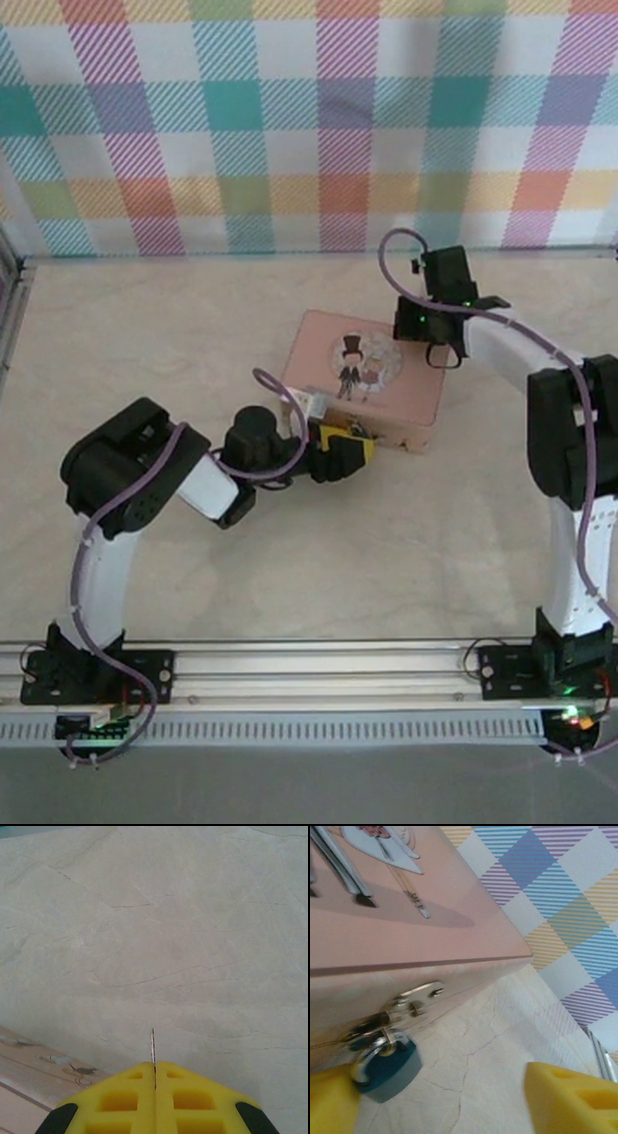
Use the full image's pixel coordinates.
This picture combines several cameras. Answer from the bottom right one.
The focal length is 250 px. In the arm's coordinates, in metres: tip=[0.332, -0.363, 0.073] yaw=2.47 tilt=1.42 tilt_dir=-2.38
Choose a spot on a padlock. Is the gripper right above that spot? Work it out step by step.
Padlock: at (389, 1062)
Spot straight below the gripper: (366, 1121)
Offset right in the picture: about -0.019 m, ignoring height (the point only appears right of the landing spot because of the viewpoint)
Offset up in the picture: about -0.001 m
Picture right, in the arm's axes = (cos(yaw), sin(yaw)) = (cos(2.47), sin(2.47)) = (-0.783, 0.622)
Picture up, in the arm's axes = (-sin(yaw), cos(yaw)) = (-0.622, -0.783)
Move = offset right * picture right + offset up * picture up = -0.019 * (-0.783, 0.622) + (-0.001) * (-0.622, -0.783) = (0.015, -0.011) m
New position = tip + move = (0.332, -0.363) + (0.015, -0.011) = (0.347, -0.374) m
Length of the move = sqrt(0.015^2 + (-0.011)^2) = 0.019 m
Lined up (within 0.02 m)? 0.019 < 0.02, so yes
